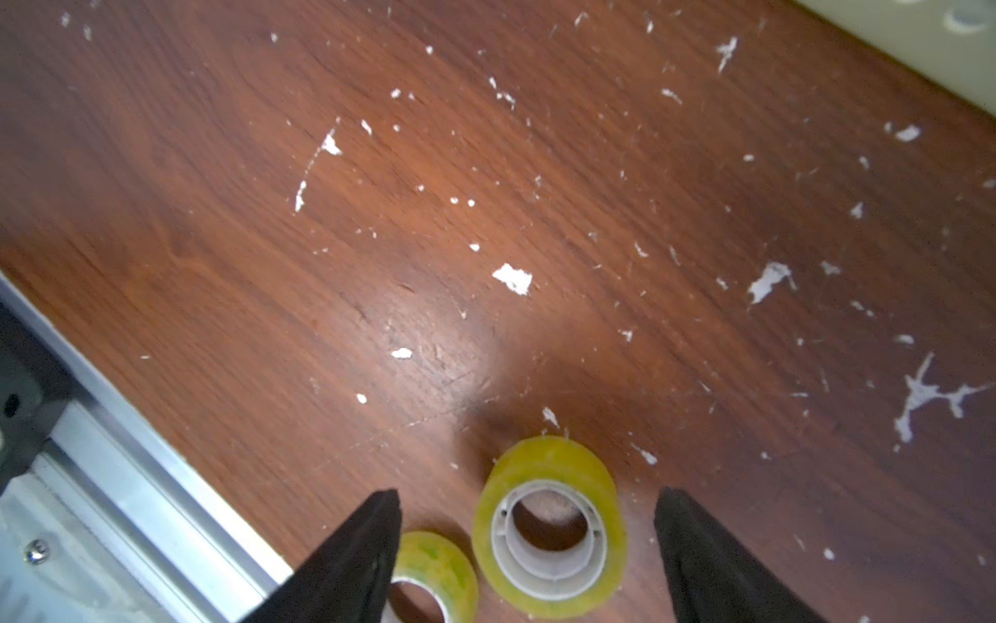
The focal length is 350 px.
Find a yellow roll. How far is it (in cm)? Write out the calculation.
Position in the image: (555, 585)
Opposite edges: (473, 546), (620, 511)
Span in the image = √((620 - 473)² + (546 - 511)²) = 151 px
Real span ≈ 4.9 cm
Depth = focal length × real span / span in the image = 350 × 4.9 / 151 = 11.4 cm
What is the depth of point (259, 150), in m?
0.136
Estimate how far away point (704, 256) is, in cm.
11.7
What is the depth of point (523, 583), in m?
0.114
